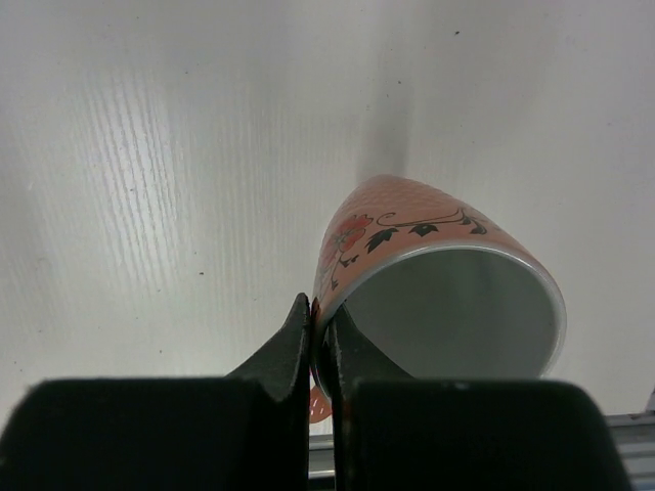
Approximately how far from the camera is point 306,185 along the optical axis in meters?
0.253

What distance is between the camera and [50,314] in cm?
26.8

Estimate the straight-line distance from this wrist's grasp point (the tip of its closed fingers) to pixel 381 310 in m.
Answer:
0.041

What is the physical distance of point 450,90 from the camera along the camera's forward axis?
0.786 ft

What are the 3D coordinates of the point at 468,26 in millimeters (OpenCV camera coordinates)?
(82, -126, 227)

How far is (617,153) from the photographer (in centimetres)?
26.6

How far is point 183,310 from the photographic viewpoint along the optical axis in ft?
0.910

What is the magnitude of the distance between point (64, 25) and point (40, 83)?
0.034m

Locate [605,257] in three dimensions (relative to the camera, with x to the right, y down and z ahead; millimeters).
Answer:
(209, 8, 296)

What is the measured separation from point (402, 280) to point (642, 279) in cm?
24.5

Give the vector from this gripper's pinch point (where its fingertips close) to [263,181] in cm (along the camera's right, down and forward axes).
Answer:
(-3.7, -6.1, 10.0)

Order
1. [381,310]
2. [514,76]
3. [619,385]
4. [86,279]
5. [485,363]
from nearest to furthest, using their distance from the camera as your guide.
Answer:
1. [485,363]
2. [381,310]
3. [514,76]
4. [86,279]
5. [619,385]

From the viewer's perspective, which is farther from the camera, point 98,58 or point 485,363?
point 98,58

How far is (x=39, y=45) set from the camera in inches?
8.27

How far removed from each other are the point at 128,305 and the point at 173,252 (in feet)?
0.170

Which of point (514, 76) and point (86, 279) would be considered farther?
point (86, 279)

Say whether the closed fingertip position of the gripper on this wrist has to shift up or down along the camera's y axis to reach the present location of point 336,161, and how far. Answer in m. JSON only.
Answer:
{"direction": "up", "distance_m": 0.074}

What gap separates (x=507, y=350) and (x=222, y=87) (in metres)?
0.197

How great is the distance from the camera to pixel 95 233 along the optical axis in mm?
251

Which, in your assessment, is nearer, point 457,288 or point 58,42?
point 457,288

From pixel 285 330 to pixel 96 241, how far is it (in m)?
0.200

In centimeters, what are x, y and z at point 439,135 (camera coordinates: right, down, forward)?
(7.1, -6.9, 24.9)

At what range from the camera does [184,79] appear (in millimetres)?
223

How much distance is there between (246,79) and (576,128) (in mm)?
210

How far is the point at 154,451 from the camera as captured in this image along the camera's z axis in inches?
1.21

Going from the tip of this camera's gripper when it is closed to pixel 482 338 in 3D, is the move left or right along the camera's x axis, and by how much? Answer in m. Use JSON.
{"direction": "right", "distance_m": 0.065}

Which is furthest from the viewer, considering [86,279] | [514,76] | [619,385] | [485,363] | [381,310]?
[619,385]
